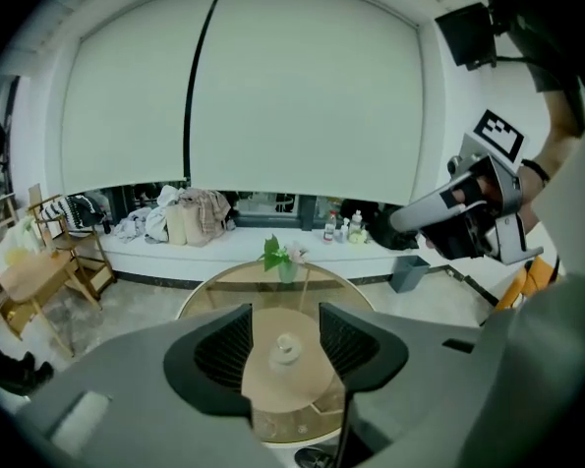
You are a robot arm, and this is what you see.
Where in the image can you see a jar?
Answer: (284,349)
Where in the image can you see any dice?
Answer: Not in view.
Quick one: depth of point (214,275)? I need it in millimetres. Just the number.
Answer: 518
